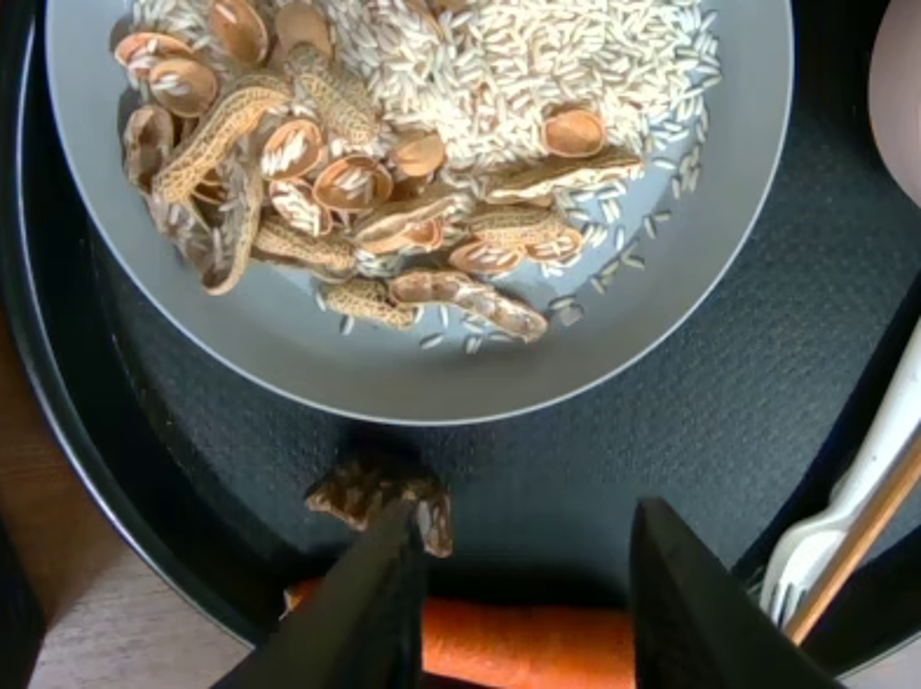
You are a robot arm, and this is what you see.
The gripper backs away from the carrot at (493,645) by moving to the right.
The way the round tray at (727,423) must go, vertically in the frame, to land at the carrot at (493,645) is down.
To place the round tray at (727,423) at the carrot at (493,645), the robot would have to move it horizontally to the left in the image.
